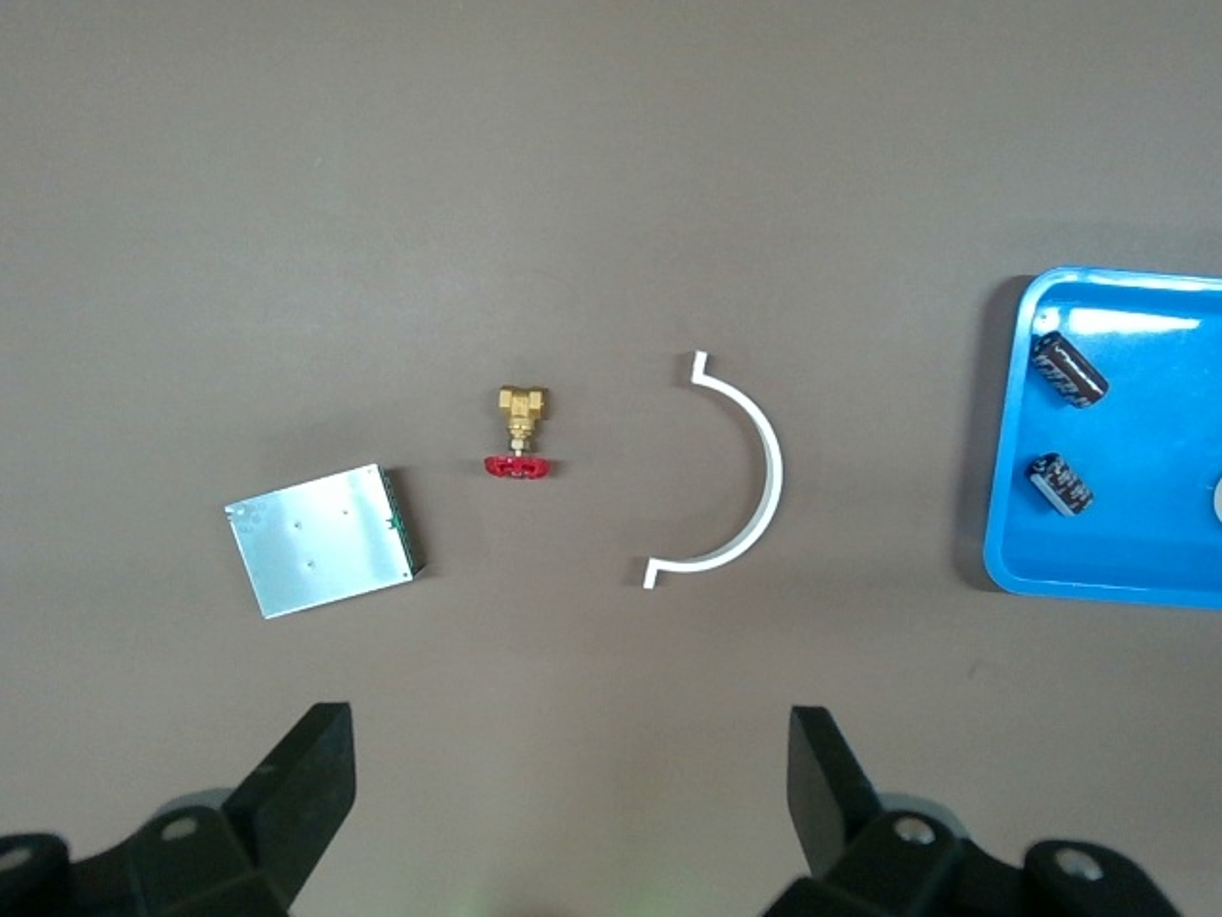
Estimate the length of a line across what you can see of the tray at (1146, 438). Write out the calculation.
Real span ≈ 26.5 cm
Edges: (1099, 601), (1126, 270)
Span in pixels = √((1126 - 1099)² + (601 - 270)²) = 332 px
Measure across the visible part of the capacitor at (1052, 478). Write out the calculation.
Real span ≈ 5.3 cm
Edges: (1034, 460), (1083, 509)
Span in pixels = √((1083 - 1034)² + (509 - 460)²) = 69 px
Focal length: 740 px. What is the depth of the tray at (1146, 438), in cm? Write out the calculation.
Distance from the camera = focal length × real span / span in pixels = 740 × 26.5 / 332 = 59.1 cm
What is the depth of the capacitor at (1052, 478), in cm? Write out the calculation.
Distance from the camera = focal length × real span / span in pixels = 740 × 5.3 / 69 = 56.8 cm
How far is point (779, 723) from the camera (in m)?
0.649
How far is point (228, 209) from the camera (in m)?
0.593
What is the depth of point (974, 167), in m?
0.588
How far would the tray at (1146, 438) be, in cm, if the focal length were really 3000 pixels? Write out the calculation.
Distance from the camera = focal length × real span / span in pixels = 3000 × 26.5 / 332 = 239.5 cm
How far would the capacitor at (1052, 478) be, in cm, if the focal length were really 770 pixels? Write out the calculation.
Distance from the camera = focal length × real span / span in pixels = 770 × 5.3 / 69 = 59.1 cm
